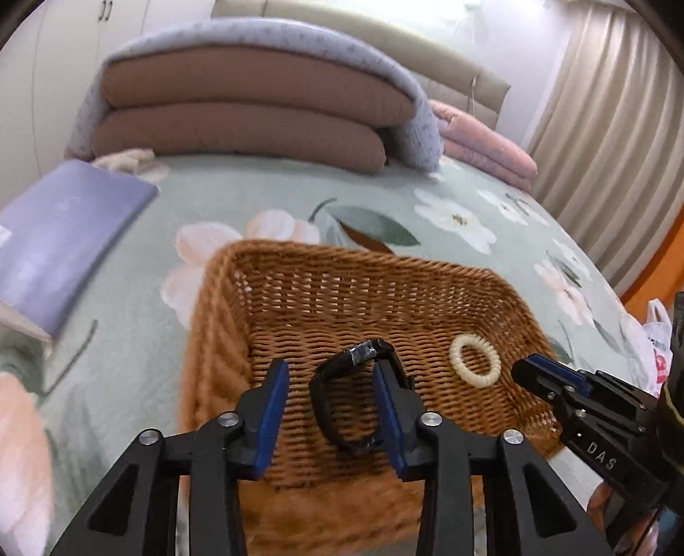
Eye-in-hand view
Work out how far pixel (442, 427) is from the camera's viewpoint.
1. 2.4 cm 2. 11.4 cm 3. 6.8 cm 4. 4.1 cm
3
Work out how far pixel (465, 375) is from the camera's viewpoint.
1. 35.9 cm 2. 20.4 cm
2
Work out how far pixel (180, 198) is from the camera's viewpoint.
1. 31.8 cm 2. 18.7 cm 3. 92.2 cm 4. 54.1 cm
1
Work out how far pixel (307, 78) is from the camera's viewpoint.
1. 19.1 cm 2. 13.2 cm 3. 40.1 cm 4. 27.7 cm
3
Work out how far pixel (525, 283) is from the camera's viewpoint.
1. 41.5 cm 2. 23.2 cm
1
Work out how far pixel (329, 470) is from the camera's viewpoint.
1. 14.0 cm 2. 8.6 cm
1
